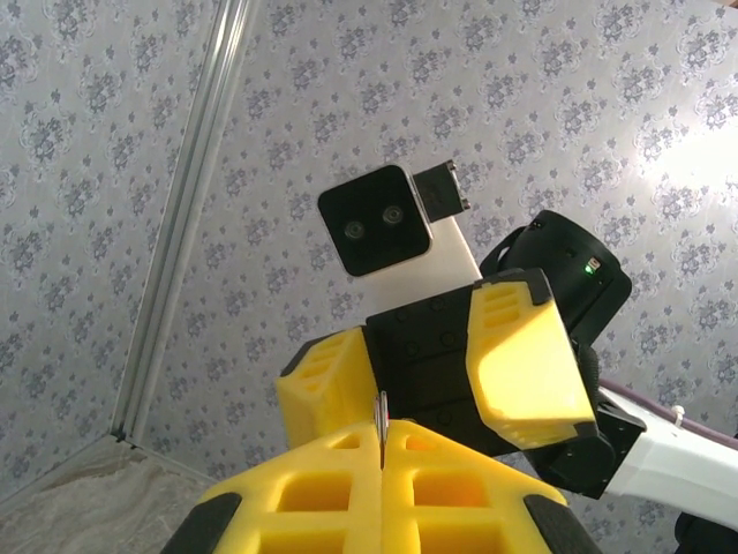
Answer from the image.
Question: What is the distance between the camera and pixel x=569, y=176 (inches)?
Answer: 25.8 inches

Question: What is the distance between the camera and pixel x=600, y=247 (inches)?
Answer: 9.6 inches

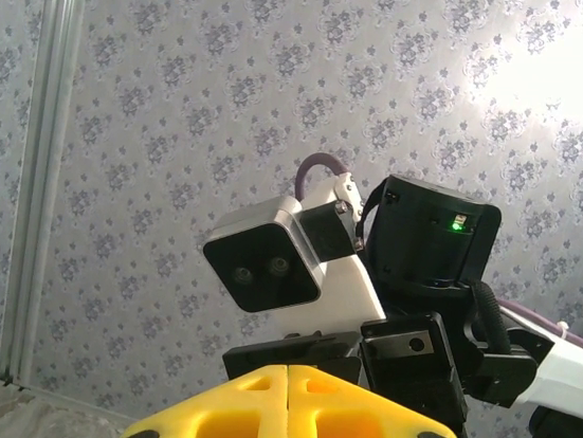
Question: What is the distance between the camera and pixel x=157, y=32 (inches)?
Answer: 25.8 inches

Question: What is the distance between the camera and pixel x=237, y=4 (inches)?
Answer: 25.2 inches

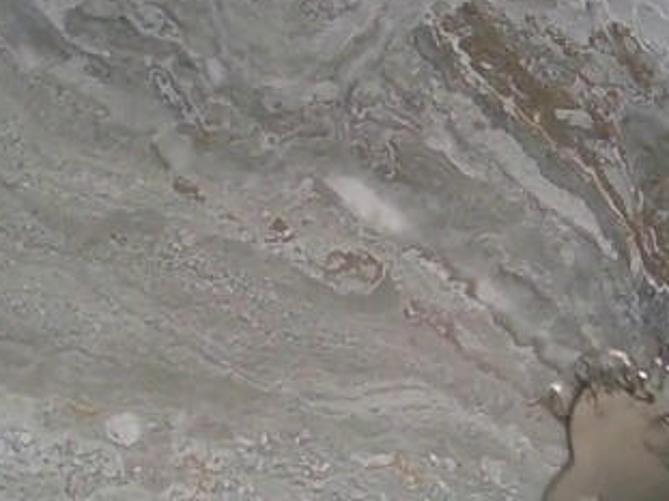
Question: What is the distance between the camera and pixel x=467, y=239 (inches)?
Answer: 12.3 inches

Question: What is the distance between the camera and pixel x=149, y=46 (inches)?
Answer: 11.7 inches

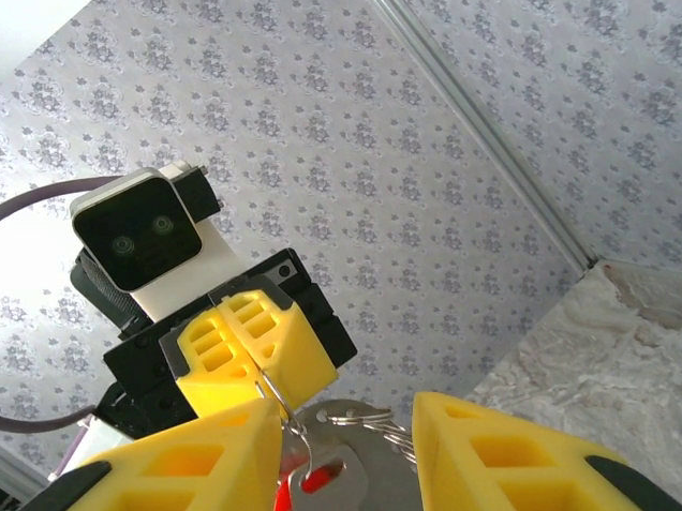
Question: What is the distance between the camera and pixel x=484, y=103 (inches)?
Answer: 29.7 inches

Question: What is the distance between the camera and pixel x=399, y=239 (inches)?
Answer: 31.5 inches

